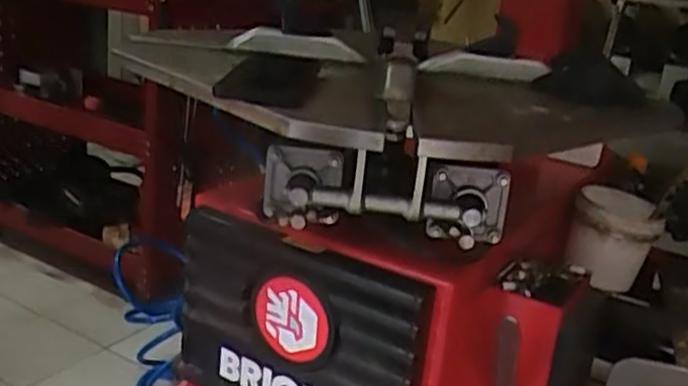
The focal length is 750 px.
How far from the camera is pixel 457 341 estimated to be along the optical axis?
0.821 m

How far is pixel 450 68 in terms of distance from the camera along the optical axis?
0.893 m

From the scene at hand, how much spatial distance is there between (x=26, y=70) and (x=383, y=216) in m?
1.368

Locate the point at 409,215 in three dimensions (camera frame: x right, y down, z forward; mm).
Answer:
(64, 22, 731)

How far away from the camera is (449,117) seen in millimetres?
714

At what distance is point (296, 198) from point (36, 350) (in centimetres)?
101.3

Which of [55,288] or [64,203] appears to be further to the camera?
[64,203]

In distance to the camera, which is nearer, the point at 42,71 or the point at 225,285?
the point at 225,285

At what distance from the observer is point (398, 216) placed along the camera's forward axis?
0.736 metres

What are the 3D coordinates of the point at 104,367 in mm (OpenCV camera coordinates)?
(-455, 332, 1419)

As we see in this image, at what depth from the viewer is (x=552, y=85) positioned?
2.924 feet

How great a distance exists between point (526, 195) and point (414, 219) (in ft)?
1.959

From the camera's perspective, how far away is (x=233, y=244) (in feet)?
2.829

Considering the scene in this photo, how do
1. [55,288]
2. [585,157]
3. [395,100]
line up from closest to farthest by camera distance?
[395,100] → [585,157] → [55,288]

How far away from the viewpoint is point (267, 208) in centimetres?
76.7

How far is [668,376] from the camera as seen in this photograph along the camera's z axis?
2.772ft

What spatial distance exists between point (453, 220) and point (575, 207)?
0.428 meters

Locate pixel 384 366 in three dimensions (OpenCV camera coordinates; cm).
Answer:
(4.3, 18.3, 78.9)

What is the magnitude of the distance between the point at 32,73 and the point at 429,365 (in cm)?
140.7

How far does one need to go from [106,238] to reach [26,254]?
0.243 metres

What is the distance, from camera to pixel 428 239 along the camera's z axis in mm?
758

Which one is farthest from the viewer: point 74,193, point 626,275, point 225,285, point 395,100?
point 74,193

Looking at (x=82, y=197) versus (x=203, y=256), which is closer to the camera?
(x=203, y=256)
